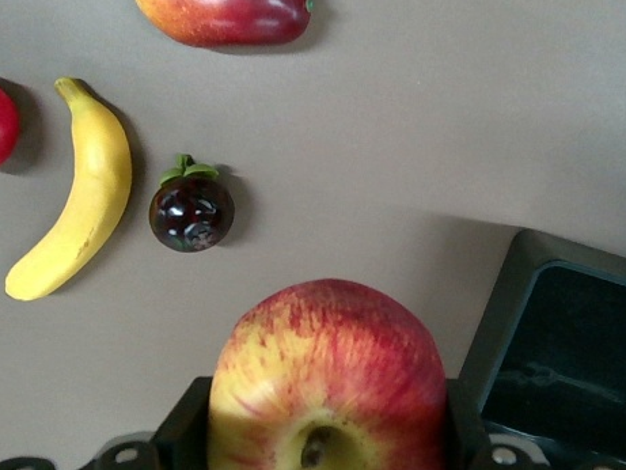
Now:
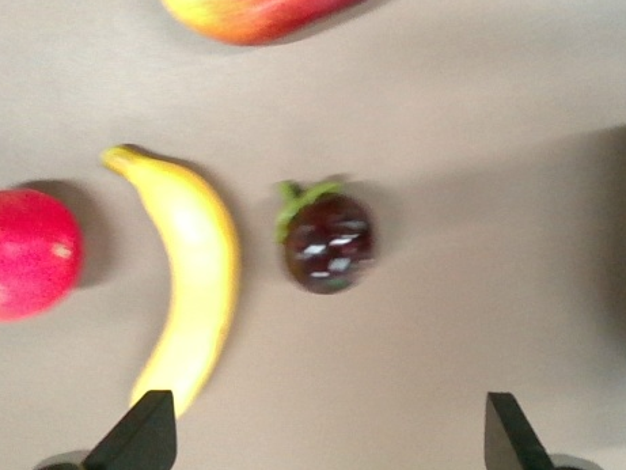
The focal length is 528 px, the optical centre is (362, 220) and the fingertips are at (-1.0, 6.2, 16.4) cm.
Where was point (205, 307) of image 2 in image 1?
[82, 224]
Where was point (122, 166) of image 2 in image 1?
[67, 94]
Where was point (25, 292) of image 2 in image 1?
out of view
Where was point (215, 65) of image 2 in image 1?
[161, 48]
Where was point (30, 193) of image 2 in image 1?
out of view
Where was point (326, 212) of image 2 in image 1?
[192, 187]
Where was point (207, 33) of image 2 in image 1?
[152, 23]
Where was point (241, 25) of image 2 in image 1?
[175, 28]
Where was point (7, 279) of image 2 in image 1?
out of view
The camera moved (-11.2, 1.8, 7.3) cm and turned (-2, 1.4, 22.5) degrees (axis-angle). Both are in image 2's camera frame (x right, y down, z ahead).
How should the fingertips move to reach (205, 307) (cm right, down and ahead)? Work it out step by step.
Same point in image 1: (82, 224)
Lens distortion: small
With the camera's turn undone = (82, 224) rotated by (2, -1.4, -22.5) degrees = (86, 316)
Parallax in x = 86 - 205 = -119 px
Pixels from centre = 86 - 362 = -276 px
Depth = (focal length * move right - pixels from centre * move ahead) / parallax = (528 * (-11.2) - (-276) * 7.3) / (-119) = (-5913.6 - (-2014.8)) / (-119) = -3898.8 / (-119) = 32.8 cm
Right of the camera = (x - centre x) * depth / focal length = (205 - 362) * 32.8 / 528 = -9.8 cm
Down from the camera = (y - centre y) * depth / focal length = (307 - 220) * 32.8 / 528 = 5.4 cm
From the fingertips = (right, down, depth) - fingertips = (-9.8, 5.4, 32.8) - (-1.0, 6.2, 16.4) = (-8.8, -0.8, 16.4) cm
Is that point where the fingertips would close? no
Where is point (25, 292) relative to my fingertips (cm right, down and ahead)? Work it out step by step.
Same point in image 1: out of view, so can't triangulate
Estimated depth: about 29.0 cm
Right of the camera: about -18.8 cm
Down from the camera: about 4.0 cm
From the fingertips = (right, down, depth) - fingertips = (-18.8, 4.0, 29.0) - (-1.0, 6.2, 16.4) = (-17.8, -2.2, 12.6) cm
Is that point where the fingertips would close? no
